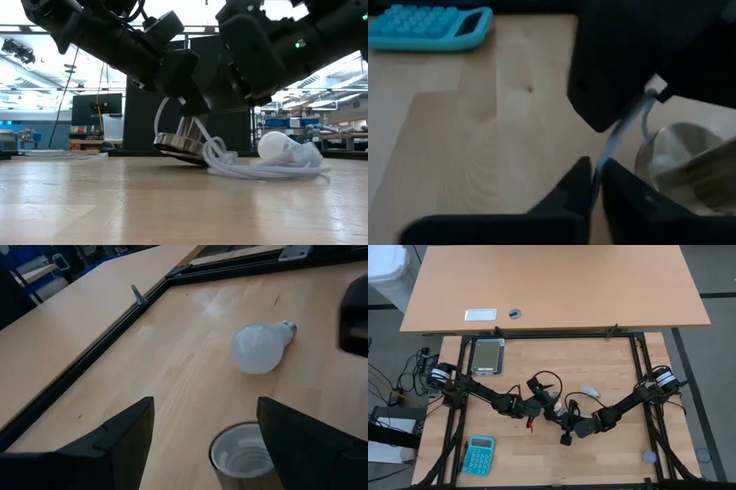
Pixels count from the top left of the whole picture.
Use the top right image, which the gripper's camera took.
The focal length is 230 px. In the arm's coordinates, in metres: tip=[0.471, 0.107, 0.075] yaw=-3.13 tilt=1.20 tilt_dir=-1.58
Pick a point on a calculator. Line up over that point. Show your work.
Calculator: at (425, 28)
Spot straight below the gripper: (597, 167)
Gap right in the image ≈ -0.205 m
Gap up in the image ≈ 0.240 m
Image right, in the arm's axes = (cos(yaw), sin(yaw)) = (cos(-3.13), sin(-3.13)) = (-1.000, -0.012)
Image up, in the arm's axes = (-sin(yaw), cos(yaw)) = (0.012, -1.000)
Move = gap right * image right + gap up * image up = -0.205 * (-1.000, -0.012) + 0.240 * (0.012, -1.000) = (0.208, -0.238) m
Target = tip + move = (0.471, 0.107) + (0.208, -0.238) = (0.679, -0.131) m
Length of the move = sqrt(0.208^2 + (-0.238)^2) = 0.316 m
Already lined up (within 0.02 m)? 0.316 >= 0.02, so no
